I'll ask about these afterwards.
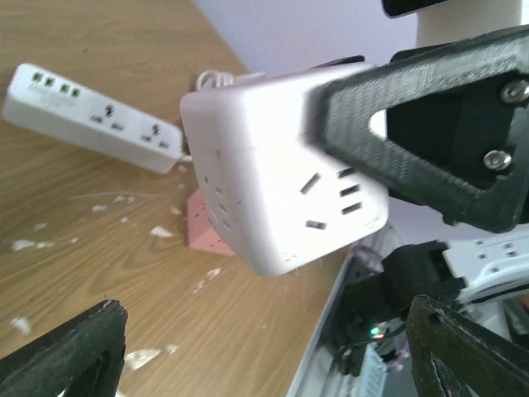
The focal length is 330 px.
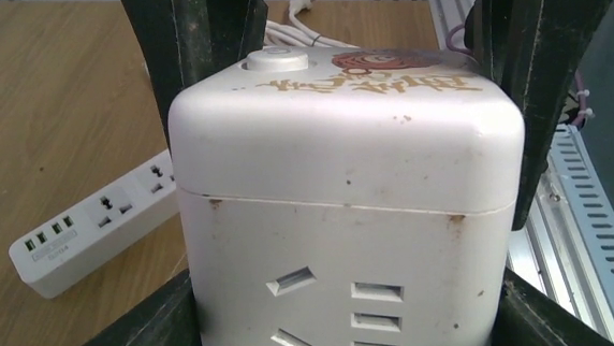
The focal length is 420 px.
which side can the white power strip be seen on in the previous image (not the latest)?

left

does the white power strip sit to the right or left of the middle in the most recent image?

left

